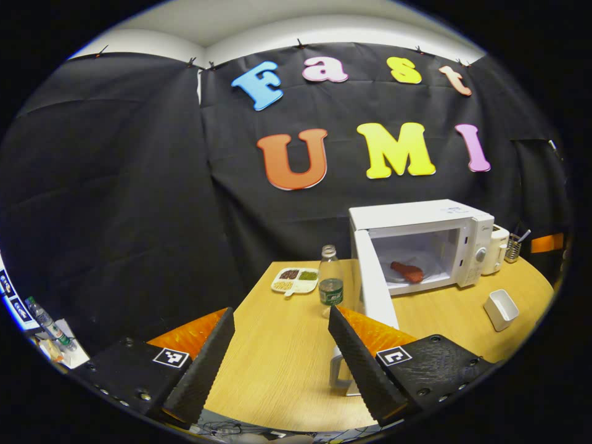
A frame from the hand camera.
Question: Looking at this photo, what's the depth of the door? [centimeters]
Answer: 21.4 centimetres

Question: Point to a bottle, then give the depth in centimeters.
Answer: (330,282), 40.1 centimetres

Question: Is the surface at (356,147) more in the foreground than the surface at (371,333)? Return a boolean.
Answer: False

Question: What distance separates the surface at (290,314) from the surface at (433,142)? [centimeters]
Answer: 98.7 centimetres

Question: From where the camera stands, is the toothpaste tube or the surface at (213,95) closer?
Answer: Not in the image

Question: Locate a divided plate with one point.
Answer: (295,280)

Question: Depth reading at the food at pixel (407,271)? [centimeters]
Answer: 46.8 centimetres

